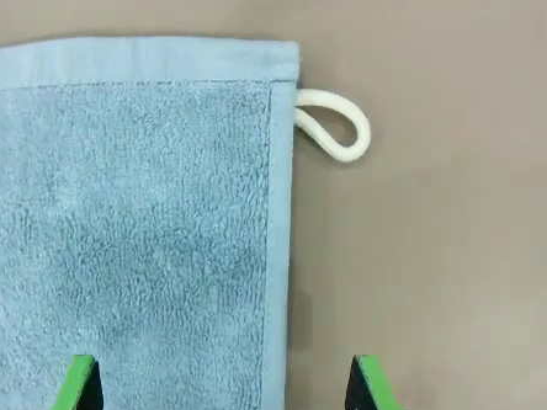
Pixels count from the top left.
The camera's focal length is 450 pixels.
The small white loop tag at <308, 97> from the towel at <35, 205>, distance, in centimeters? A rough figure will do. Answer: 11 cm
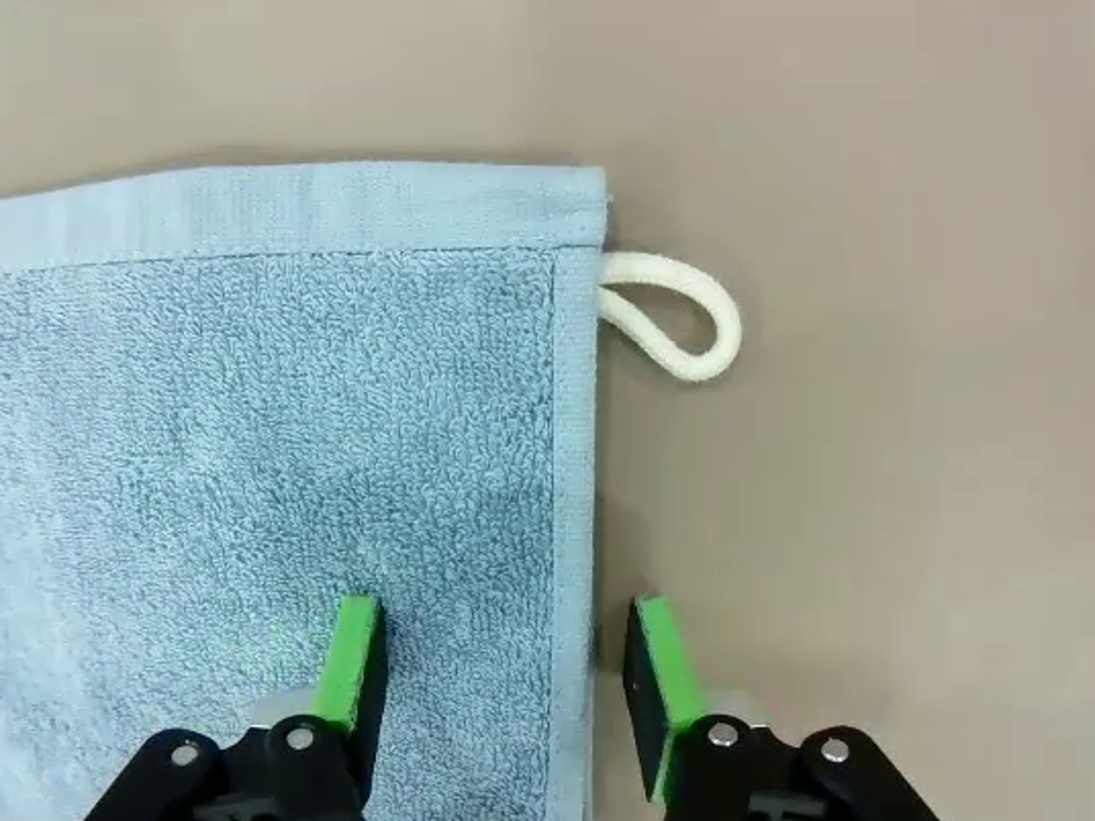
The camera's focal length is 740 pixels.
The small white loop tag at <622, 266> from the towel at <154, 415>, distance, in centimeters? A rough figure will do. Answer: 10 cm
